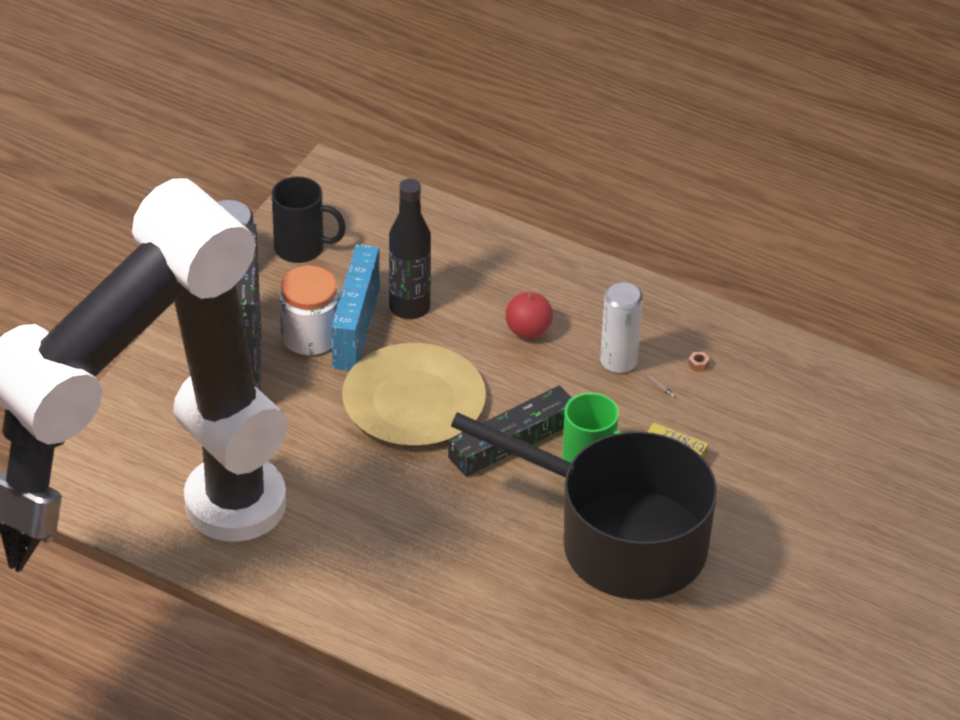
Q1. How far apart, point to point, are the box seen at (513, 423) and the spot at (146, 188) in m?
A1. 1.53

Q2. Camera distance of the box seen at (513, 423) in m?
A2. 3.99

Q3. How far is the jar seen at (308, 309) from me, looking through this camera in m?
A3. 4.06

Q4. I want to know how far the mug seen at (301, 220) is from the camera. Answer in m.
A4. 4.21

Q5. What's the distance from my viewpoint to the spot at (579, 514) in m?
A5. 3.92

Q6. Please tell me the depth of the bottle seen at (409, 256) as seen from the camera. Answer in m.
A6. 4.10

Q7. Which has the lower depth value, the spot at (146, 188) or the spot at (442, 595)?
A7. spot at (442, 595)

